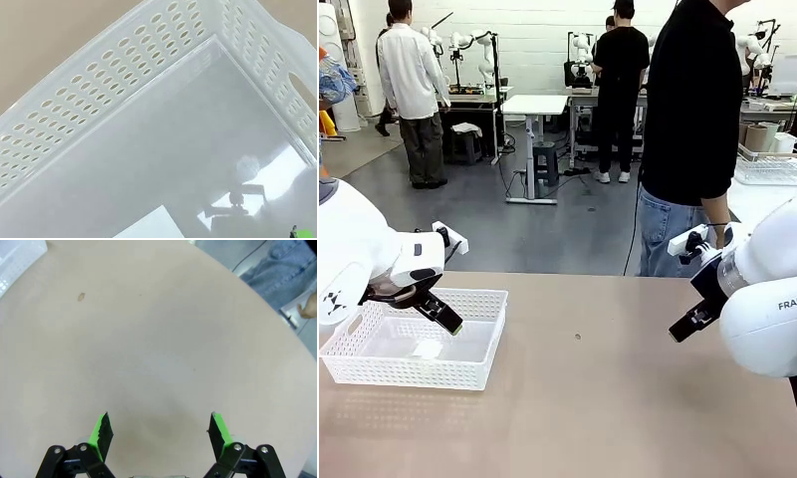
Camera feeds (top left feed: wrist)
In camera coordinates, the basket located at (112, 84) has a depth of 0.23 meters.
The spot at (233, 141) appears at a camera distance of 0.24 meters.
The distance from the camera to the spot at (285, 172) is 0.23 meters.
Of the spot at (133, 220) and the spot at (19, 95), the lower depth value goes to the spot at (133, 220).
The spot at (143, 180) sits 0.25 meters from the camera.
The straight-line distance between the basket located at (112, 84) and the spot at (285, 172) is 0.13 meters.
Measured from the camera, the spot at (11, 164) is 0.24 meters away.
